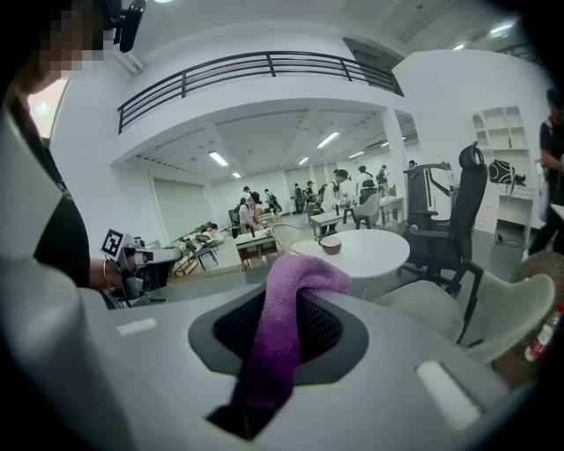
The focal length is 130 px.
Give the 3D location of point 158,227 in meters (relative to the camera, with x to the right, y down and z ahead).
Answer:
(-2.996, 0.161, 2.515)

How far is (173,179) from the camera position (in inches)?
127.26

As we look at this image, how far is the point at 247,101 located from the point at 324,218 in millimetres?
2053

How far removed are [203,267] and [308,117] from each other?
4045 mm

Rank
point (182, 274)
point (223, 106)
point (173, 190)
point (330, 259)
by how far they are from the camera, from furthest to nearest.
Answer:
1. point (173, 190)
2. point (182, 274)
3. point (223, 106)
4. point (330, 259)

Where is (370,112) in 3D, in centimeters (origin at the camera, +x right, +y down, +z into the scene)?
(210.4, -260.2, 229.0)

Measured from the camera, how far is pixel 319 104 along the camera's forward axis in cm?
173.4

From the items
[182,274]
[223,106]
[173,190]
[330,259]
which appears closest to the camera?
[330,259]

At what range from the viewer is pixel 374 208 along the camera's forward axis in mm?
1213

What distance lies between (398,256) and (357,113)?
353.7 cm

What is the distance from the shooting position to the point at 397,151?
1927mm

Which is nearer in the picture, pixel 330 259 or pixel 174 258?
pixel 174 258

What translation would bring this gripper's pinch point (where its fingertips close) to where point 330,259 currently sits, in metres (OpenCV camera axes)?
(0.231, 0.125, 0.475)

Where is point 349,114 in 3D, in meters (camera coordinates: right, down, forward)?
(1.536, -2.459, 2.370)

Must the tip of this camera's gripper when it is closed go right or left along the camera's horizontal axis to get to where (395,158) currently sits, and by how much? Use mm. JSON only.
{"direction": "right", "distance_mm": 2241}

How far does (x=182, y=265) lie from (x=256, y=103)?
12.683ft

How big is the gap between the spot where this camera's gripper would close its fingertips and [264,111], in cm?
277.4

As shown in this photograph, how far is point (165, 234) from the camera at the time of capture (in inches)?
107.52

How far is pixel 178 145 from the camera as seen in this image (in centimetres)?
223.3

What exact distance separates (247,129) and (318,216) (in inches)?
95.98

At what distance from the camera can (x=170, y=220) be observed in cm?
312.6

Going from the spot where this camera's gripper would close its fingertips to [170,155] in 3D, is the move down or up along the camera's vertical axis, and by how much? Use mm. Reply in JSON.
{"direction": "up", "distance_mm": 1669}

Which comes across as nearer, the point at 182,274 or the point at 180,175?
the point at 182,274

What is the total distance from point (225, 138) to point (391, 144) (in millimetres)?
3652

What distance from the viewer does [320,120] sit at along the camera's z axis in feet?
8.671

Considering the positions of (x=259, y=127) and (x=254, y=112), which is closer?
(x=254, y=112)

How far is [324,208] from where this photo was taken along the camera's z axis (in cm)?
240.5
